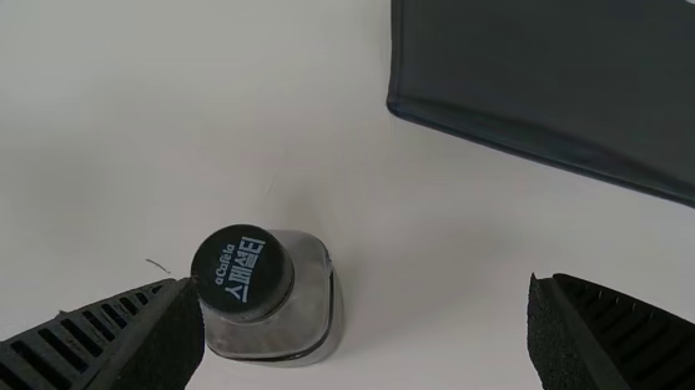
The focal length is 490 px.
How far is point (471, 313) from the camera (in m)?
0.36
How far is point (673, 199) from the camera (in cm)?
38.6
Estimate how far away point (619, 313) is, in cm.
9.5
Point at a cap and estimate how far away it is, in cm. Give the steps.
Location: (242, 268)
Edge pixels: (227, 226), (257, 316)
Size in pixels = √((257 - 227)² + (316 - 226)²) = 95 px
Physical size ≈ 4.0 cm
Distance from the camera = focal length × physical size / size in pixels = 490 × 4.0 / 95 = 20.6 cm
